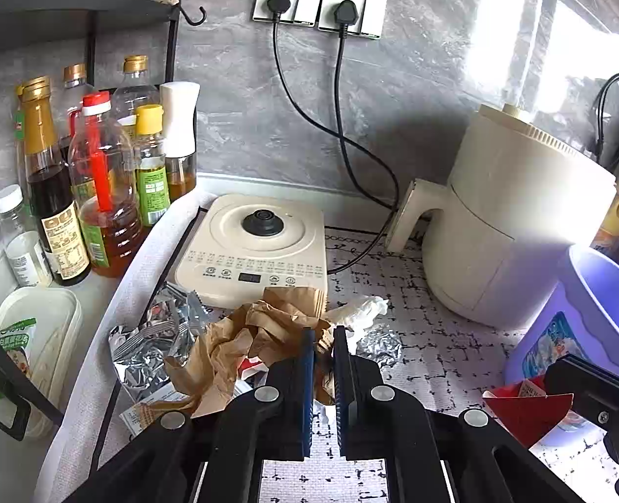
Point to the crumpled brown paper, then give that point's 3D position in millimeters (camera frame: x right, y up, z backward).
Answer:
(241, 343), at (-32, -42, -134)

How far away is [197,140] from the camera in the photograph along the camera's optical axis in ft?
1.43

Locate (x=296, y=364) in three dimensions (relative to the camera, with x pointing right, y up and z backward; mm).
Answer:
(-4, -37, -94)

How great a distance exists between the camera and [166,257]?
0.36 meters

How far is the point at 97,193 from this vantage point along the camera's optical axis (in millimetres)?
258

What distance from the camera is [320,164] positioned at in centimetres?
46.2

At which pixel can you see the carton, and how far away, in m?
(529, 404), 0.093 m

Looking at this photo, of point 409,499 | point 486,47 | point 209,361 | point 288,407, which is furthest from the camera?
point 486,47

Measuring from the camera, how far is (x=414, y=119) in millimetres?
412

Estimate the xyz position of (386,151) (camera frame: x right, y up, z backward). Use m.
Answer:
(0.119, 0.157, -0.446)

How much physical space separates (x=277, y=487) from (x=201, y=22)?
51.1 cm

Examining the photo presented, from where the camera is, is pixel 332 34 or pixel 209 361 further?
pixel 332 34

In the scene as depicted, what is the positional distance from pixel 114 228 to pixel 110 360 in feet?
0.48

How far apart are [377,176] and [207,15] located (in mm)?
370

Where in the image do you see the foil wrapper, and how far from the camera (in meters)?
(148, 348), 0.207 meters

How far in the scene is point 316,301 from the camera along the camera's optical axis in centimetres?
24.8

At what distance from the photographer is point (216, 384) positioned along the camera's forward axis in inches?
5.02

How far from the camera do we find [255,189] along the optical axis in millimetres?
474

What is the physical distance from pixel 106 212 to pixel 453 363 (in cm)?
42.2

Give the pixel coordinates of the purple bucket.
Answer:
[616, 319]

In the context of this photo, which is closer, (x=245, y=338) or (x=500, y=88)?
(x=245, y=338)
